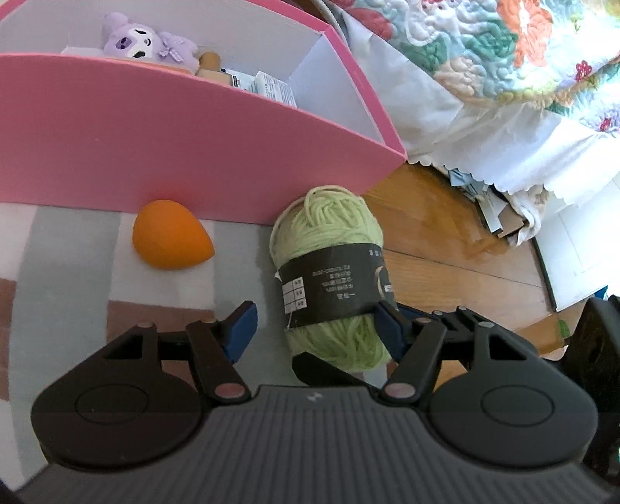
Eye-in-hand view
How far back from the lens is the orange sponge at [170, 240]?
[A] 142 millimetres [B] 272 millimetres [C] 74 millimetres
[A]
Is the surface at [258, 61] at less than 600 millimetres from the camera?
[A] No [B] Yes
[B]
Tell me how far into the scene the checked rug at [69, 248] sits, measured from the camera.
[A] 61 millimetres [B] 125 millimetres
[B]
